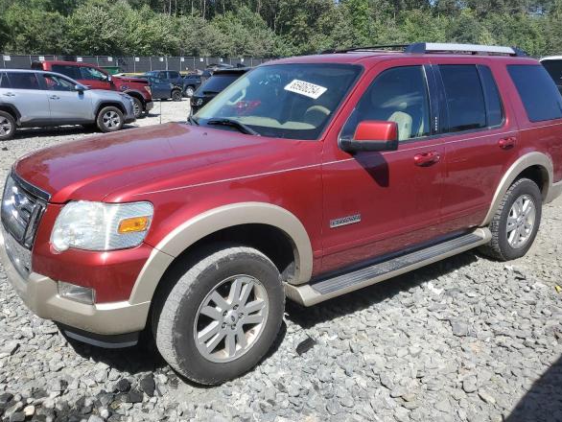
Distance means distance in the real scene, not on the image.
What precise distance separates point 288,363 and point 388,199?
131 centimetres

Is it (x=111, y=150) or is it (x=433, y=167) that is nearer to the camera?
(x=111, y=150)

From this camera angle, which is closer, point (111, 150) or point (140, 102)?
point (111, 150)

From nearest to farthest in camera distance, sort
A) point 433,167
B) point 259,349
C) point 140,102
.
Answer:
point 259,349 < point 433,167 < point 140,102

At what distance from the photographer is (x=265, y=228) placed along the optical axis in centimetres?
305

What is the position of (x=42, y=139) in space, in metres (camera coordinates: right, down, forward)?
(-5.65, -1.70, 11.84)

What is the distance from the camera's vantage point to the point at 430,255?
3.92 m

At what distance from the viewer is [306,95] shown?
349cm

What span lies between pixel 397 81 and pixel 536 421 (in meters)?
2.34

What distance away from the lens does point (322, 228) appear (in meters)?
3.19

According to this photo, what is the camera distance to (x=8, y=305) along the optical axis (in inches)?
149

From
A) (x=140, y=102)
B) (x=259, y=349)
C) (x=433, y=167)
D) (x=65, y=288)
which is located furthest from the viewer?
(x=140, y=102)

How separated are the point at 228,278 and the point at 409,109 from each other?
1.90m

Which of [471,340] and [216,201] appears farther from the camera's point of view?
[471,340]

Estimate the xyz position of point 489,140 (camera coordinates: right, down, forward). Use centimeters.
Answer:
(173, -59, 419)

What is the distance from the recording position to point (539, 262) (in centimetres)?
494

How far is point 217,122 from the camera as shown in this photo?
3696 mm

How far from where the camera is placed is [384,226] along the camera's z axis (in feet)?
11.6

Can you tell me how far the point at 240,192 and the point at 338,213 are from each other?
750mm

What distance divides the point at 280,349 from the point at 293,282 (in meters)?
0.50

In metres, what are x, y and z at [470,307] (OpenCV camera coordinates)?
(1.51, 0.77, 4.02)

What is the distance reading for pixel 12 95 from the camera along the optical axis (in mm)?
11439

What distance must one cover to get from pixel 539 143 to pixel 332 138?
257cm
